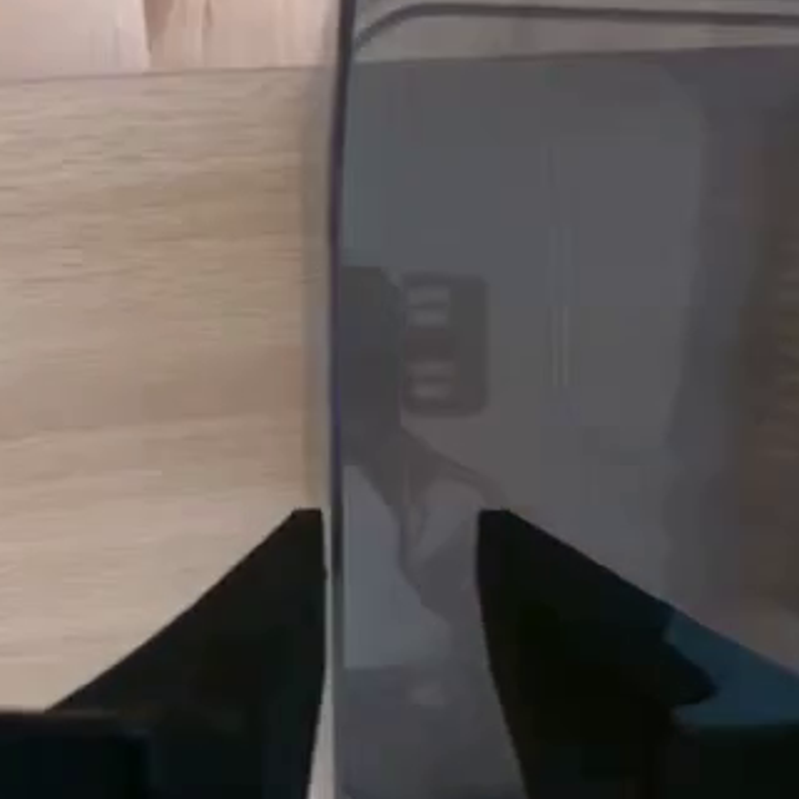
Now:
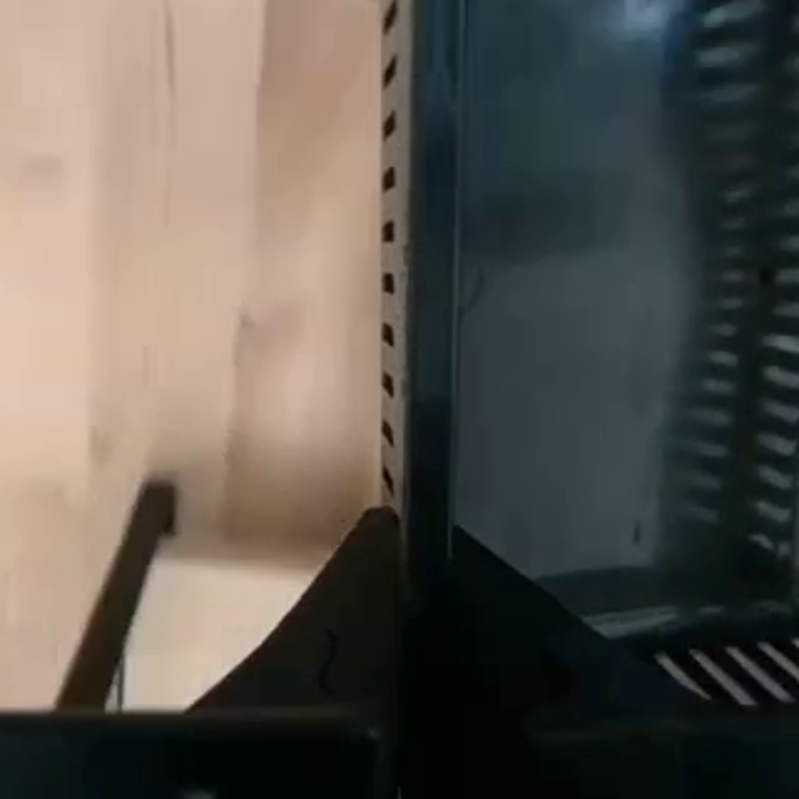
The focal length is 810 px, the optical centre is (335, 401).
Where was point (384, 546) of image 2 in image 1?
on the gripper
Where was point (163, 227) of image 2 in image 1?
out of view
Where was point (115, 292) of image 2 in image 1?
out of view
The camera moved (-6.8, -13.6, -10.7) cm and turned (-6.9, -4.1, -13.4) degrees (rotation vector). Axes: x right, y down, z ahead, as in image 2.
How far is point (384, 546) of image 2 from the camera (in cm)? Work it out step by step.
Match in image 1: it moves with the camera, so can't triangulate
Estimated depth ≈ 9.1 cm
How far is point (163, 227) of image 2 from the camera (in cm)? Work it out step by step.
Match in image 1: out of view, so can't triangulate
Estimated depth ≈ 24.6 cm
